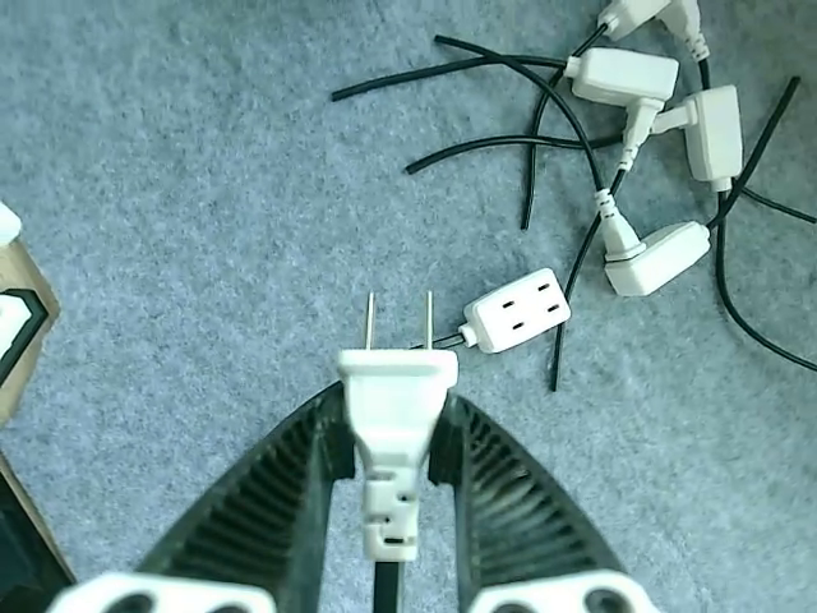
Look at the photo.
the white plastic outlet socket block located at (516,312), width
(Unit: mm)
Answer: 30 millimetres.
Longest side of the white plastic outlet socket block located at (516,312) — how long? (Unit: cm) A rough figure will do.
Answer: 6 centimetres.
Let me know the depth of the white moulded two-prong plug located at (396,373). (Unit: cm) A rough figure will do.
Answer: 12 centimetres.
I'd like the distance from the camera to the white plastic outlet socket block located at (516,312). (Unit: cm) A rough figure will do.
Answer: 29 centimetres.
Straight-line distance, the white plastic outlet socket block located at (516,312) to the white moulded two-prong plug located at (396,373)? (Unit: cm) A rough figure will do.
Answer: 17 centimetres.
